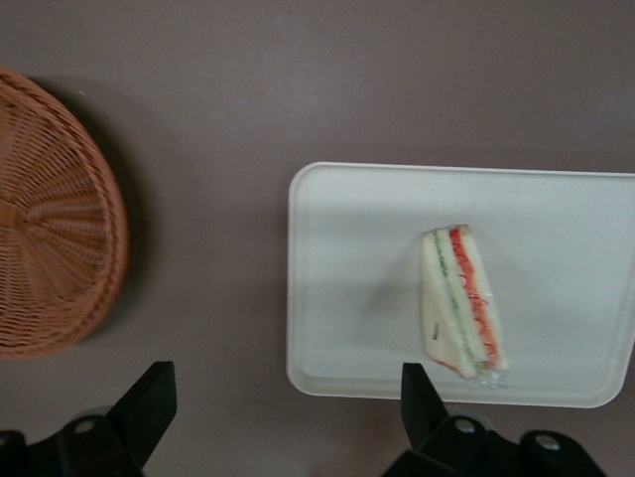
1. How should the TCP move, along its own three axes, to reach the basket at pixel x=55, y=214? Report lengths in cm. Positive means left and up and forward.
[+26.2, +4.3, +24.5]
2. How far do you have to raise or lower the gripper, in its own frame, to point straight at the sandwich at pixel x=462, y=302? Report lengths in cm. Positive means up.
-3.0
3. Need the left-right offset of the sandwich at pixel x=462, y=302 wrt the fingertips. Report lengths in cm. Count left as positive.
-14.1
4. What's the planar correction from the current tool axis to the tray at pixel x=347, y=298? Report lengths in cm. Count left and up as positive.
[-4.4, -5.0]
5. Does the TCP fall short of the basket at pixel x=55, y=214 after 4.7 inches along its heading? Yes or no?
yes
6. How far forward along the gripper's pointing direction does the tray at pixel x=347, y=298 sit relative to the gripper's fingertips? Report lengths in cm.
25.4
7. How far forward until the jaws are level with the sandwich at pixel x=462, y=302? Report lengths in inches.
6.9
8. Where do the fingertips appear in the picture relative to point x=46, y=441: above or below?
above
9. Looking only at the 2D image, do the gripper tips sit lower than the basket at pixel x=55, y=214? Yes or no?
yes
